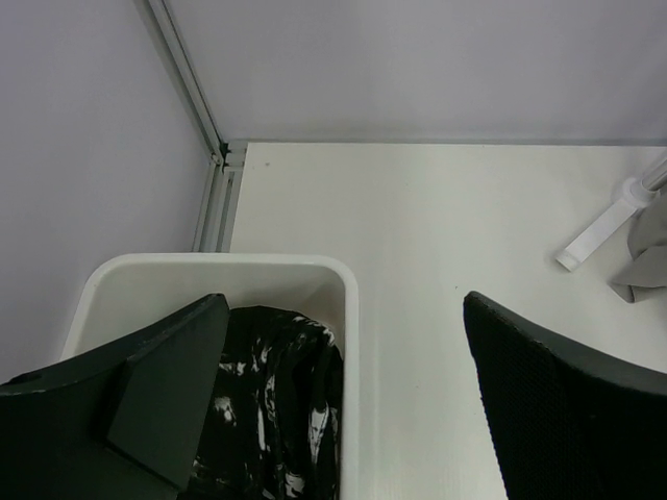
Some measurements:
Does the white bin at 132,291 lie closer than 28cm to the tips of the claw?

Nope

